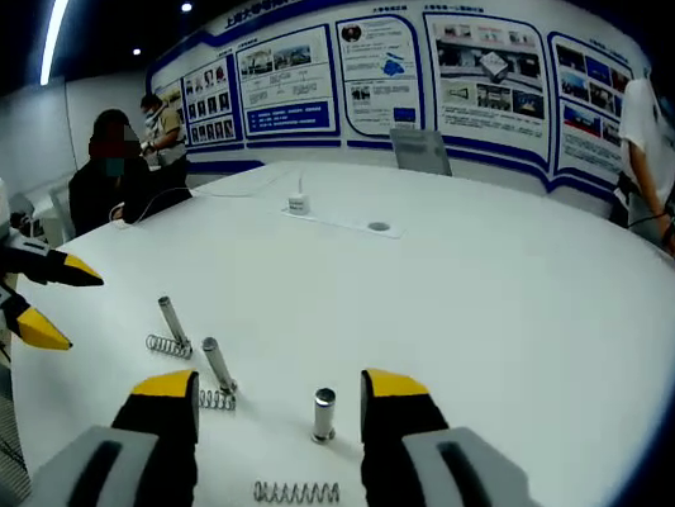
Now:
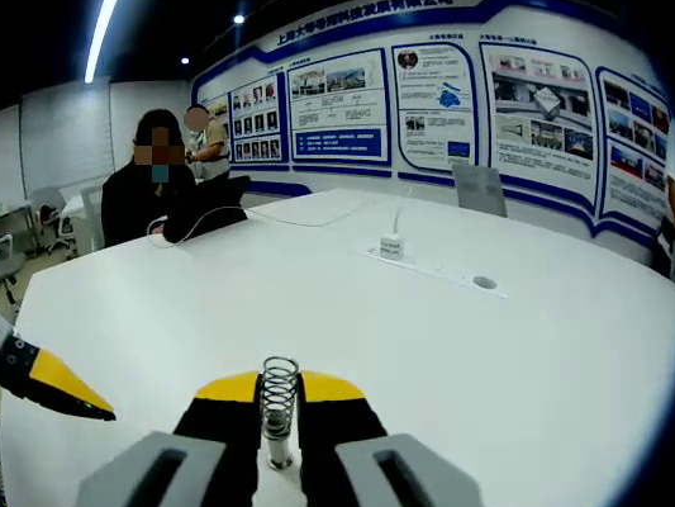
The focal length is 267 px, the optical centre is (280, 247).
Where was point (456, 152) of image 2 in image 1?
[402, 118]
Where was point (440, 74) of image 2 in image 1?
[383, 45]
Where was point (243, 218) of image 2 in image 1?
[188, 197]
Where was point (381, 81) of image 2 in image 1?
[326, 56]
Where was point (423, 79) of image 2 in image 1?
[367, 50]
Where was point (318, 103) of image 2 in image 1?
[267, 81]
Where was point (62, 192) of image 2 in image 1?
[29, 196]
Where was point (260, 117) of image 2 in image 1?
[212, 99]
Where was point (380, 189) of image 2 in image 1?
[325, 158]
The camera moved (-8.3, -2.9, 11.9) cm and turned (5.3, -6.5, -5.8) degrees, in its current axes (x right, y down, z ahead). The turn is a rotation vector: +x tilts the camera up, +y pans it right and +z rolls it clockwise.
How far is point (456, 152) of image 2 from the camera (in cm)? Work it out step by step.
Match in image 1: (402, 118)
Lens distortion: too large to triangulate
Depth: about 161.7 cm
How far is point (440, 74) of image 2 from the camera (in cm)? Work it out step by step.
Match in image 1: (383, 45)
Lens distortion: too large to triangulate
Depth: about 145.0 cm
